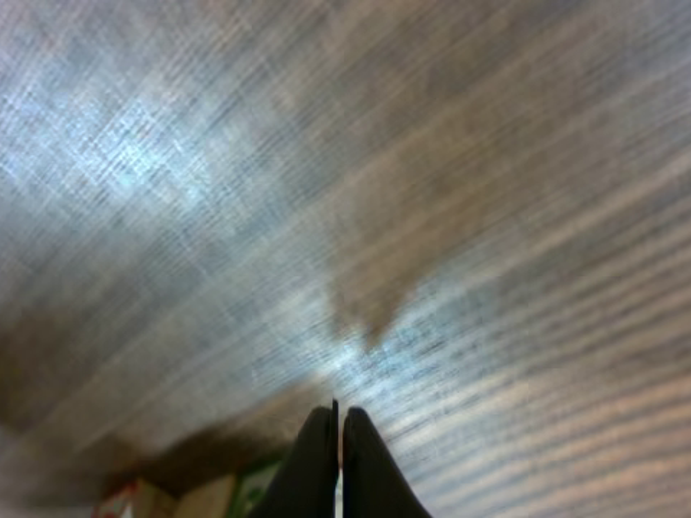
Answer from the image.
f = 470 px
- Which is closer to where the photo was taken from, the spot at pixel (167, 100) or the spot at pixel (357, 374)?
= spot at pixel (167, 100)
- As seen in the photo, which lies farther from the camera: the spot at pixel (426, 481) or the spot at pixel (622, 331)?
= spot at pixel (426, 481)
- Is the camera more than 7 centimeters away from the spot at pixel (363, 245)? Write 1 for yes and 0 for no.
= 1
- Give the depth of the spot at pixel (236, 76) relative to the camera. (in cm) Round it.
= 7
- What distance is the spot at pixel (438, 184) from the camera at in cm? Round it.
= 8
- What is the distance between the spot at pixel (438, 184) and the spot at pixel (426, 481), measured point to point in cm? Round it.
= 9
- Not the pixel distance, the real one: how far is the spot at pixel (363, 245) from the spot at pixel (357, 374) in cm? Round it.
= 4
